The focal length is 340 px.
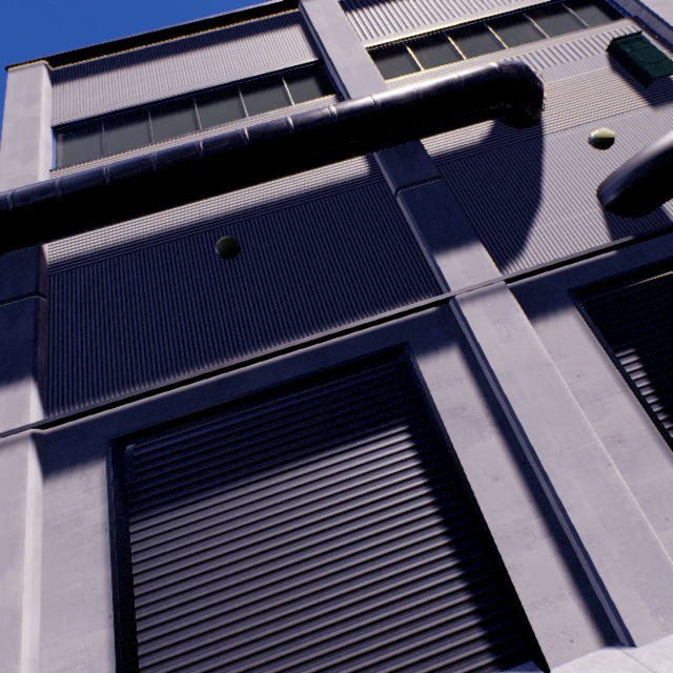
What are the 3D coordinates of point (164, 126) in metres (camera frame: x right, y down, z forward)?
(-4.20, -5.12, 8.22)

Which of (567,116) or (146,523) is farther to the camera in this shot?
(567,116)

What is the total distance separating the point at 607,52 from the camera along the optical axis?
8203mm

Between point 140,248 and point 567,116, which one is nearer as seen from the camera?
point 140,248

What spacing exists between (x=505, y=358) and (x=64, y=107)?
11.7 metres

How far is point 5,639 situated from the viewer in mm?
4230

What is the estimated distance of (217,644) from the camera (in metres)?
4.51

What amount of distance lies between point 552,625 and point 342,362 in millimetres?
4306

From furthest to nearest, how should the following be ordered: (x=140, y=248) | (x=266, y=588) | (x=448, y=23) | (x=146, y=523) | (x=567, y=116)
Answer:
(x=448, y=23) → (x=567, y=116) → (x=140, y=248) → (x=146, y=523) → (x=266, y=588)

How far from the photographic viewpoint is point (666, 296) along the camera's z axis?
605 cm

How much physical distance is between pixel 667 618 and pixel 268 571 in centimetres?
494

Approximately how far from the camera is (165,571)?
4.85 m

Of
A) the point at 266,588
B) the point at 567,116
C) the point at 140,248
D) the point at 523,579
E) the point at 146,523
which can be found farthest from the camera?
the point at 567,116

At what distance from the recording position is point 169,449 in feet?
18.0

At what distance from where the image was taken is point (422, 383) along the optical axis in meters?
5.35

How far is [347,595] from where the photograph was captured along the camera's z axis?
15.2 ft

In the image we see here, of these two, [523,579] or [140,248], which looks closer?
[523,579]

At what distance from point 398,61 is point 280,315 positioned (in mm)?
7725

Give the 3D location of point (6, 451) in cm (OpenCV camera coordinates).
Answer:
(-501, 175, 512)

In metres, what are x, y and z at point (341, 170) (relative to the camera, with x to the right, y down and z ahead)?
(0.10, -3.55, 7.20)

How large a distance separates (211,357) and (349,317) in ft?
8.08

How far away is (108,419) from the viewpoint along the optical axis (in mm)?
5438

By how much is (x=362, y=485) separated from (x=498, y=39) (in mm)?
11338
